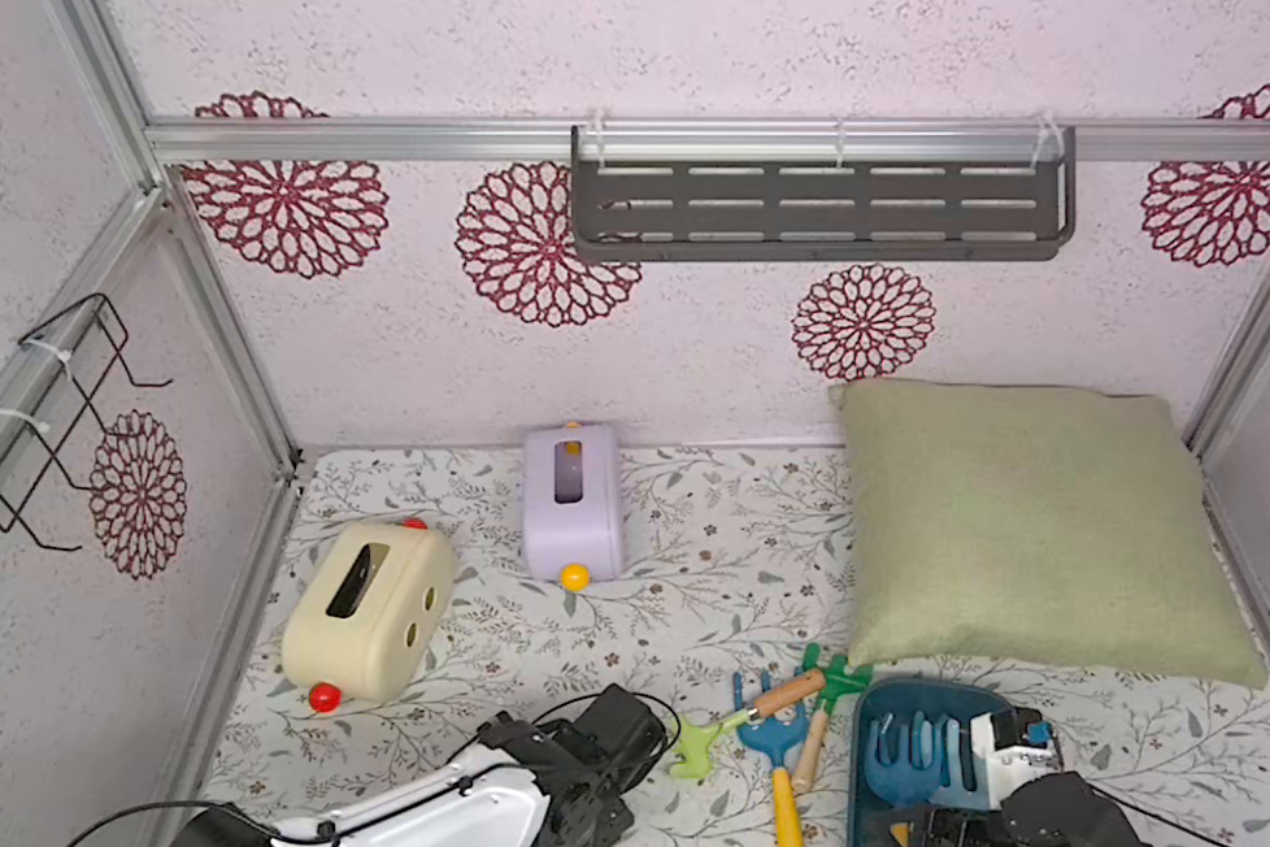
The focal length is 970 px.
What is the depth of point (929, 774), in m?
0.931
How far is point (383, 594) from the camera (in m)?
0.971
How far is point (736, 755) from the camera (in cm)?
96.9
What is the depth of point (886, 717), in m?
0.980
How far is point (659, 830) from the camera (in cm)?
92.1
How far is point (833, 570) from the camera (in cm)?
112.7
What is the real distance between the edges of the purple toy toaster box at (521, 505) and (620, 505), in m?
0.110
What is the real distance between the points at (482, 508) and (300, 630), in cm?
28.6
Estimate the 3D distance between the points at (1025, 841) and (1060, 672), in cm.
47.2
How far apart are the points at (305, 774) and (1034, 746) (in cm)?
68.7
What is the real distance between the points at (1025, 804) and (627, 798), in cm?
44.2
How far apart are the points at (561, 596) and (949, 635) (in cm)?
42.9
